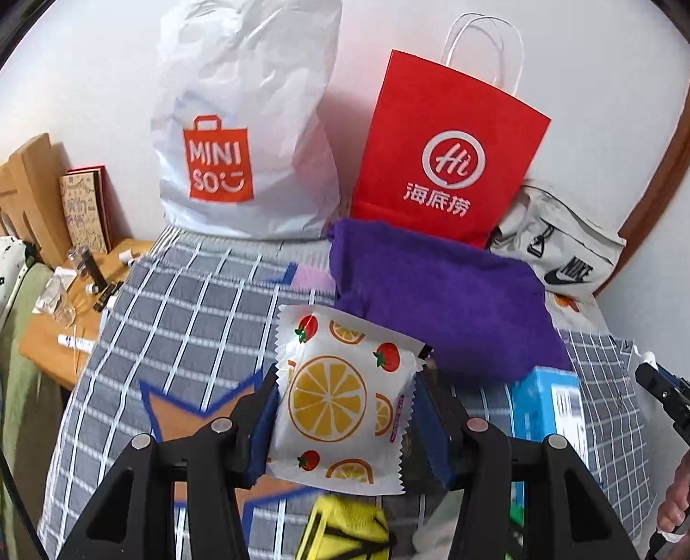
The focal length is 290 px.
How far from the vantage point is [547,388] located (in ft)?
0.79

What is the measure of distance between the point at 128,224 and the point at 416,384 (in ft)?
2.42

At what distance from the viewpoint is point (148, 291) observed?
0.28 metres

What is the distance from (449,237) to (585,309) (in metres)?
0.40

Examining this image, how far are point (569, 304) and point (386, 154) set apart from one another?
473mm

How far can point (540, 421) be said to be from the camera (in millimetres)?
221

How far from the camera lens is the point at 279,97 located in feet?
0.72

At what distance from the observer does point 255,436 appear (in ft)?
0.23

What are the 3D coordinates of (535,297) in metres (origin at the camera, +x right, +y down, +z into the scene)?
(0.308, 0.023, 0.388)

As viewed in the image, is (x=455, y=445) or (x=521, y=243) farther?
(x=521, y=243)

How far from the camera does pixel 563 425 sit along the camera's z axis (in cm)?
21.1

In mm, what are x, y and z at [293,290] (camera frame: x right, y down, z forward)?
(-61, 12, 332)

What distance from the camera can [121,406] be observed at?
18.9 cm

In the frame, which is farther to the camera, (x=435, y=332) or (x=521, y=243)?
(x=521, y=243)

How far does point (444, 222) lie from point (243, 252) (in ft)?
0.94

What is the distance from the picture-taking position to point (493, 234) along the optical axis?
457 mm

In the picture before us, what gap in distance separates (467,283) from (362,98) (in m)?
0.32

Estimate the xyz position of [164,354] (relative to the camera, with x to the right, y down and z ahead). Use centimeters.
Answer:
(-18.7, 7.4, 24.4)

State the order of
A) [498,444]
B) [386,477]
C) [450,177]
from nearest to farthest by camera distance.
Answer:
1. [498,444]
2. [386,477]
3. [450,177]

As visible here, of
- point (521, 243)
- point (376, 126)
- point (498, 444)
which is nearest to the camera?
point (498, 444)

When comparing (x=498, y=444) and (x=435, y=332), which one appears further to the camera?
(x=435, y=332)

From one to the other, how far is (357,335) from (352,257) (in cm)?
27.3

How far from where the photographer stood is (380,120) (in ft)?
1.01
